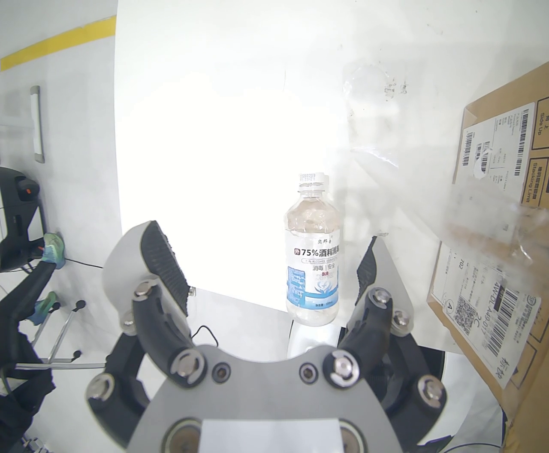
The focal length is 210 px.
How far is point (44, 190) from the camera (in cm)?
131.4
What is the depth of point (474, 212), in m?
0.200
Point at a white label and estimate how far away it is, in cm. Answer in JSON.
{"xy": [307, 293], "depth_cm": 23.0}
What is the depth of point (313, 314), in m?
0.231
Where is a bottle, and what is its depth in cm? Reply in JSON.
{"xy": [311, 222], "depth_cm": 21.9}
